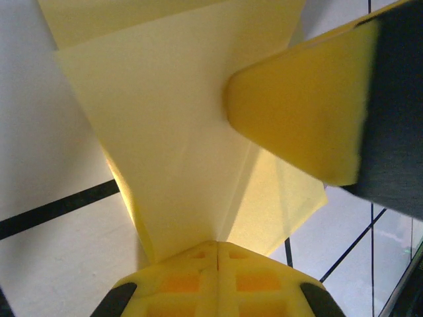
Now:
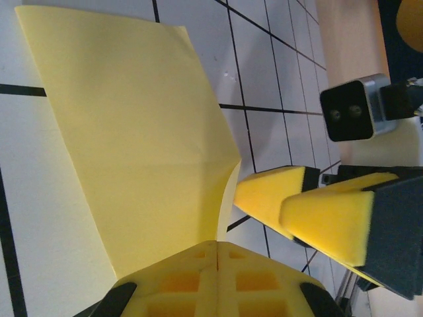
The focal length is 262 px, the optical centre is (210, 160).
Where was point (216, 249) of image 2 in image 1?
on the gripper
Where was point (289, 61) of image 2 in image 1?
out of view
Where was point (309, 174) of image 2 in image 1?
moved
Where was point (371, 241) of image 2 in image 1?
moved
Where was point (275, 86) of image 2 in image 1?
out of view
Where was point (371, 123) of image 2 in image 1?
out of view
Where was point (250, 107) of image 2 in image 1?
out of view
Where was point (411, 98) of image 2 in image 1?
moved
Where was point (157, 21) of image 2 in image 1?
out of view
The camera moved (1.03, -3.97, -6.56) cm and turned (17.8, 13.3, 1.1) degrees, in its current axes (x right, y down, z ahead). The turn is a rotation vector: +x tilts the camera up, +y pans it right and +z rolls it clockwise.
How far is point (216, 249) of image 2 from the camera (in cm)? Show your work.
In image 1: it moves with the camera, so can't triangulate
Depth by eye ≈ 8.3 cm
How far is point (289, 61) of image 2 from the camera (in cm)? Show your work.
In image 1: out of view, so can't triangulate
Depth by eye ≈ 38.0 cm
